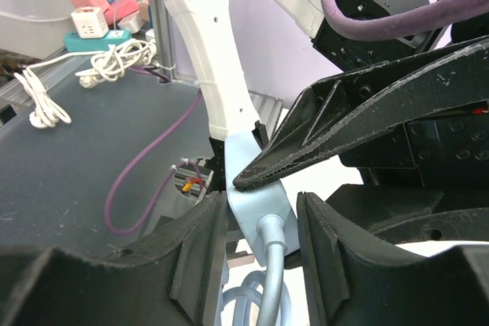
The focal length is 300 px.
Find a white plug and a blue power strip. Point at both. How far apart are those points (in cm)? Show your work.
White plug: pixel (87, 16), depth ≈ 69.7 cm
Blue power strip: pixel (77, 44), depth ≈ 73.4 cm
Offset across the image ≈ 7.1 cm
Depth offset = 73.4 - 69.7 = 3.7 cm
Straight-line distance = sqrt(offset across the image^2 + depth offset^2) = sqrt(7.1^2 + 3.7^2) = 8.0 cm
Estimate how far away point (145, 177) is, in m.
0.54
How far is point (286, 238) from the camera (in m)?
0.14
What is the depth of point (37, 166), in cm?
52.0
